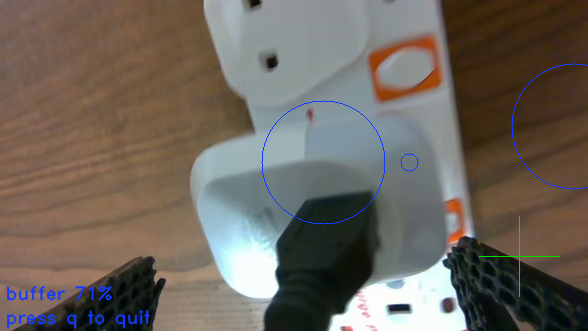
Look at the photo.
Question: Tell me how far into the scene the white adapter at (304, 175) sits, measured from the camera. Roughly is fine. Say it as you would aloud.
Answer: seventy millimetres

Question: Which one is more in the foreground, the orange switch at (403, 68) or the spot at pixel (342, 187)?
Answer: the spot at pixel (342, 187)

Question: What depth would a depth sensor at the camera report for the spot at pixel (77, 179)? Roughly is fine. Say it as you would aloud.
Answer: one hundred sixty-nine millimetres

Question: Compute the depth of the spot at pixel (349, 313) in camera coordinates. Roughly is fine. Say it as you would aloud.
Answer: one hundred twenty-one millimetres

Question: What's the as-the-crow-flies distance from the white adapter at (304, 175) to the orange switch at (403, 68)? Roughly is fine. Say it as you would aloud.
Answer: forty-nine millimetres

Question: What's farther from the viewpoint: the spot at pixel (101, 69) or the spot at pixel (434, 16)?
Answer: the spot at pixel (101, 69)

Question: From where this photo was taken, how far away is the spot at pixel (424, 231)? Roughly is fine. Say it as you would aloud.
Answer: seventy millimetres

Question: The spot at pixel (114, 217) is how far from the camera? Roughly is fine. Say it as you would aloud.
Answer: one hundred seventy-one millimetres

